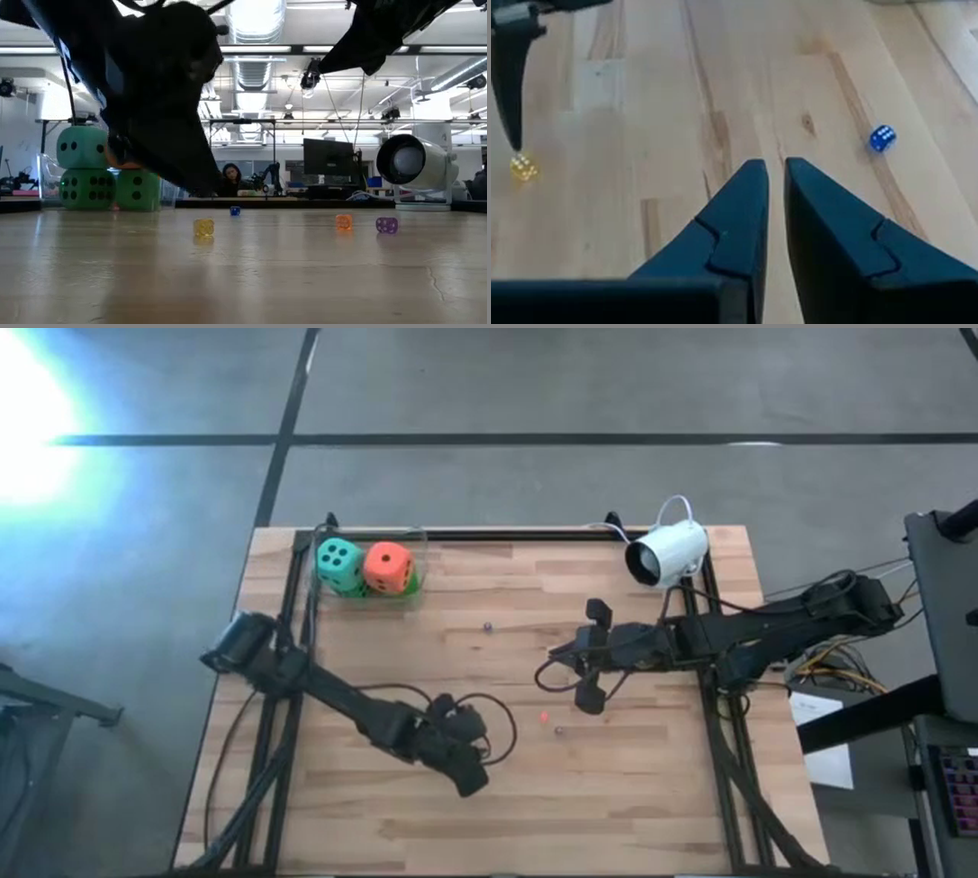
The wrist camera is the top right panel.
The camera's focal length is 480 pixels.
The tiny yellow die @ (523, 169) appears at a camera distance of 31.4 cm.
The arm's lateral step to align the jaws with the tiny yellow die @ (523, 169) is 15.3 cm left.
